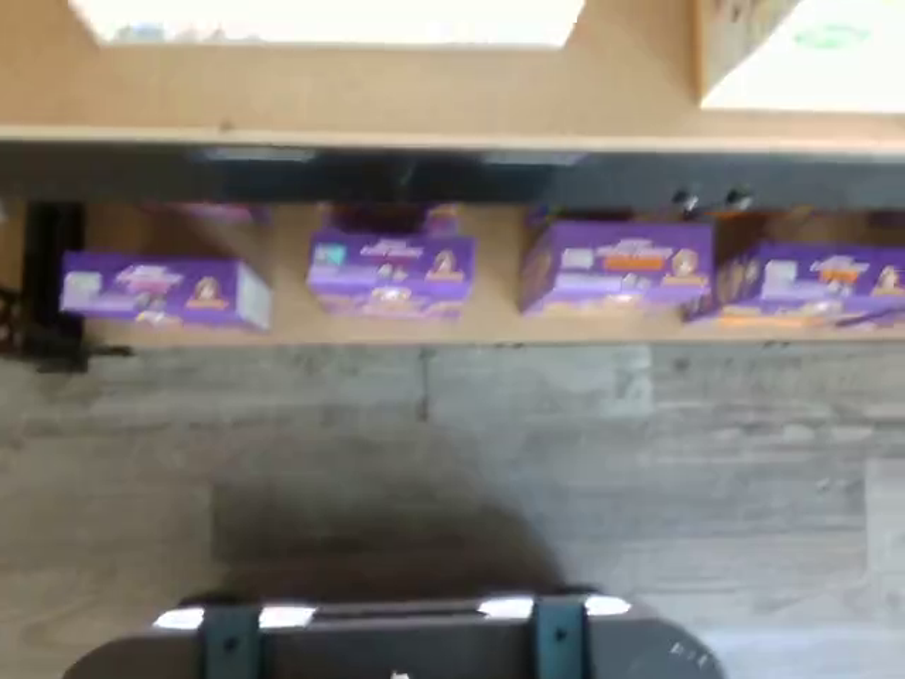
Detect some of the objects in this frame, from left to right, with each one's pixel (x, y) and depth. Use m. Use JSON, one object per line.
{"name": "purple box", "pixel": [112, 286], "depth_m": 0.695}
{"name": "purple box", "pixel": [349, 273], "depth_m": 0.710}
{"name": "purple box", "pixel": [443, 219], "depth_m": 0.847}
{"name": "purple box", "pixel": [576, 266], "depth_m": 0.726}
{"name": "purple box", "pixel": [779, 285], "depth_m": 0.749}
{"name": "white box", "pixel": [810, 55], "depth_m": 0.232}

